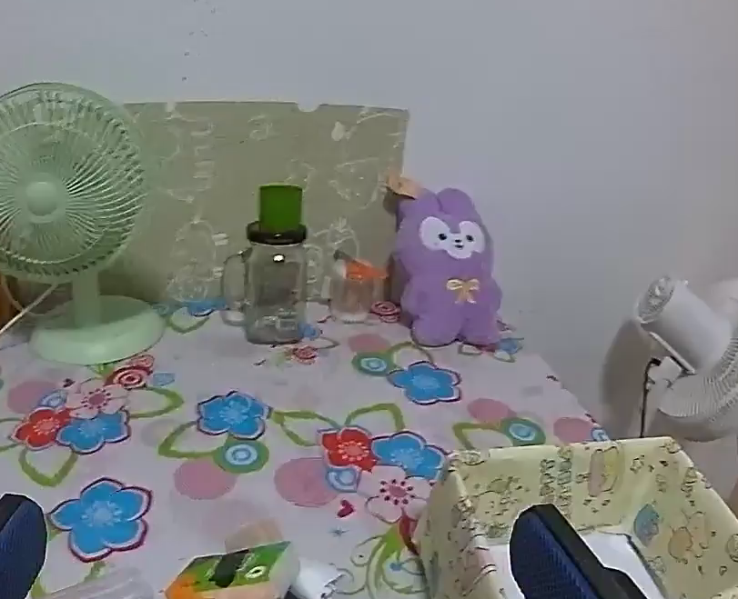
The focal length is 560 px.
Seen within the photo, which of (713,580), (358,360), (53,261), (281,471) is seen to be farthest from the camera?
(358,360)

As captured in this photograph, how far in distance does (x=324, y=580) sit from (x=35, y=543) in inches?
10.93

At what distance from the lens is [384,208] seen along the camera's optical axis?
2.616ft

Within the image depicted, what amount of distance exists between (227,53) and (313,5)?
13.1cm

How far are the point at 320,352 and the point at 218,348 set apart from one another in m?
0.12

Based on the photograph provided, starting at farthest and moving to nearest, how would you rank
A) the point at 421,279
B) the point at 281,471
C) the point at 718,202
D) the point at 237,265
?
1. the point at 718,202
2. the point at 237,265
3. the point at 421,279
4. the point at 281,471

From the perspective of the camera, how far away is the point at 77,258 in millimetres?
525

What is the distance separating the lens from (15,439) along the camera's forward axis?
17.43 inches

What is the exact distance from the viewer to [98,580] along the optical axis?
30.6 cm

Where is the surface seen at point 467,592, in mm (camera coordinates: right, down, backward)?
(58, 156, -271)

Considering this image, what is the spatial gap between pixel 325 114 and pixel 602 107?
44.6 cm

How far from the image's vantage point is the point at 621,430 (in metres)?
1.07

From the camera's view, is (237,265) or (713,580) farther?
(237,265)

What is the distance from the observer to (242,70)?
0.68 metres

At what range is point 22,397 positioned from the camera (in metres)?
0.51

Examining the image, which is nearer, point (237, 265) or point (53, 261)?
point (53, 261)

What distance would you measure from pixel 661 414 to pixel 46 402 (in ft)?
2.98

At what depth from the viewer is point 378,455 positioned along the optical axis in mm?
497

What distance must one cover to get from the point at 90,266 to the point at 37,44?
13.51 inches

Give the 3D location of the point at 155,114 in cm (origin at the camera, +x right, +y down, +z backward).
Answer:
(-27.4, -25.0, -67.7)

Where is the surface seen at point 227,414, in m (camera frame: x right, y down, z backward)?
(-0.138, 0.114, -0.530)

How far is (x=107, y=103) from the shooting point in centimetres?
47.1

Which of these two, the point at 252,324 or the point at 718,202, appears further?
the point at 718,202
